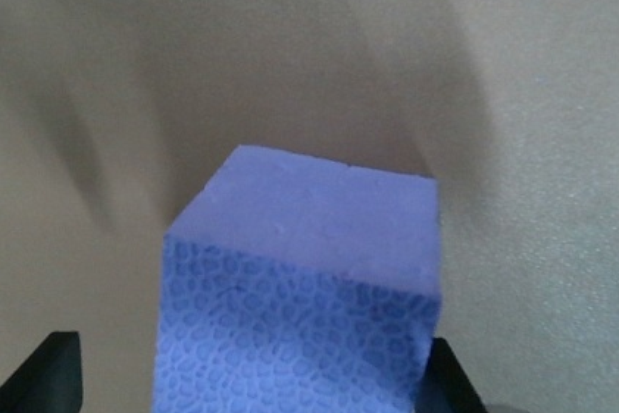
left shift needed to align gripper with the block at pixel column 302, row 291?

No.

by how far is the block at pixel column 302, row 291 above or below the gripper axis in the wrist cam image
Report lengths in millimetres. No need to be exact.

38 mm up.

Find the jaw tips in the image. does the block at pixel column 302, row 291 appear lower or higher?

Higher.

